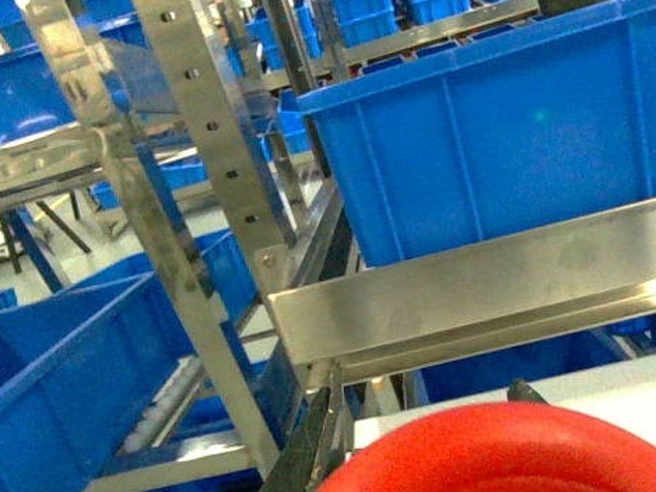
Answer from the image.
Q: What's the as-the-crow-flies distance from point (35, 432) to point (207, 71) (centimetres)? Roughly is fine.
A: It comes to 42 centimetres.
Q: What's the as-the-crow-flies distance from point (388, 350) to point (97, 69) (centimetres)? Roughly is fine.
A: It comes to 35 centimetres.
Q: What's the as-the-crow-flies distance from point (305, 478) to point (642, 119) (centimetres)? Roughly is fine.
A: It comes to 41 centimetres.
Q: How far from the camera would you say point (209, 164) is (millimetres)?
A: Somewhere near 549 millimetres.
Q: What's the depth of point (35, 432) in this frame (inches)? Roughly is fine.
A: About 24 inches from the camera.
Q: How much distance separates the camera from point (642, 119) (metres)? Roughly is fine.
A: About 0.40 metres.
